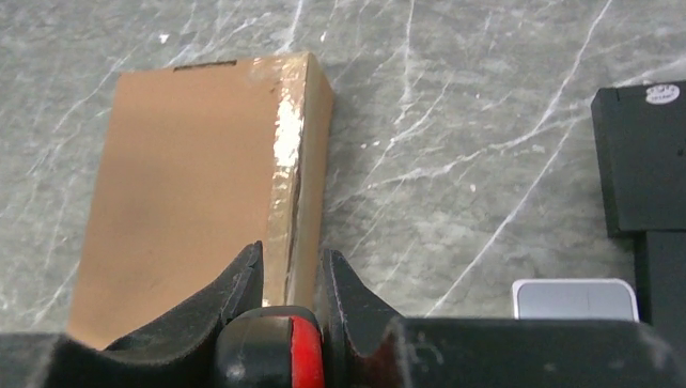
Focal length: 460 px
Point (x=111, y=72) further away than point (x=515, y=101)?
yes
Estimate, in the real 3D scene, the distance from point (x=620, y=368) to point (x=4, y=11).
0.746 m
is point (x=467, y=210) nearer to camera compared to point (x=48, y=106)
yes
Which one is farther, camera-wise: point (x=171, y=277) or point (x=4, y=11)?
point (x=4, y=11)
Under 0.02 m from the camera, point (x=620, y=368)?
no
If I drew a straight line from point (x=171, y=277) to point (x=111, y=72), how long would it be?
0.280 m
